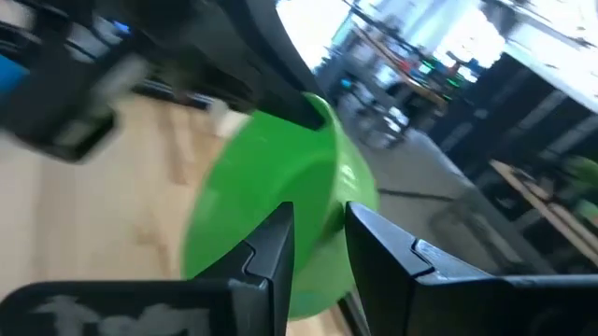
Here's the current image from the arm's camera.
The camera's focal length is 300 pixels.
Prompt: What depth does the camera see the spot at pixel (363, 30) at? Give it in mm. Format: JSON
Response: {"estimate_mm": 3750}

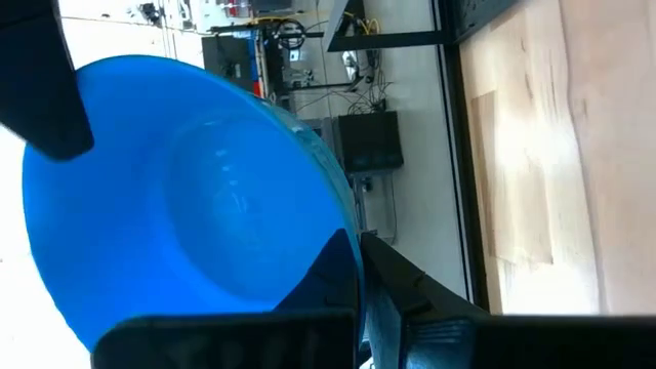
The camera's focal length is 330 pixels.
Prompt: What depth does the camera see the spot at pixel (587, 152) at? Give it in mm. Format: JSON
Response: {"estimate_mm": 239}

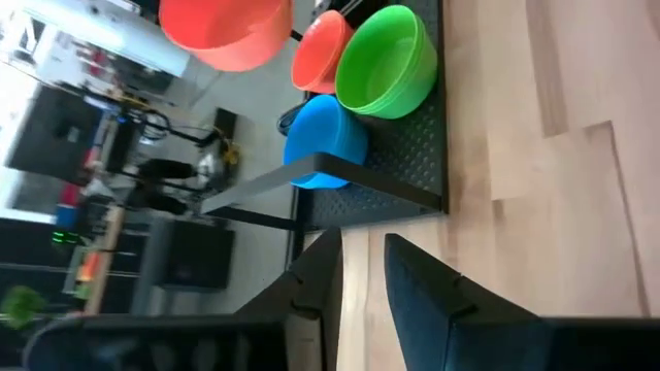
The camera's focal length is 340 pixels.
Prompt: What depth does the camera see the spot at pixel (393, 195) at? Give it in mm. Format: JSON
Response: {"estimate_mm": 271}

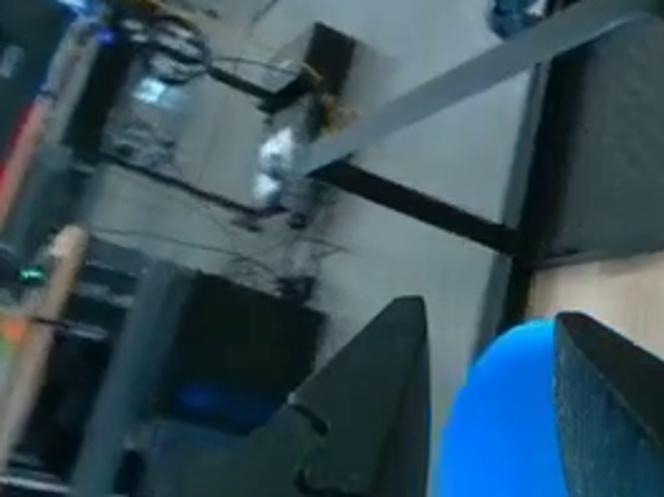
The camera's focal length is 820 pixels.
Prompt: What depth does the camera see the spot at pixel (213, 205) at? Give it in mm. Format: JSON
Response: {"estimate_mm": 3603}

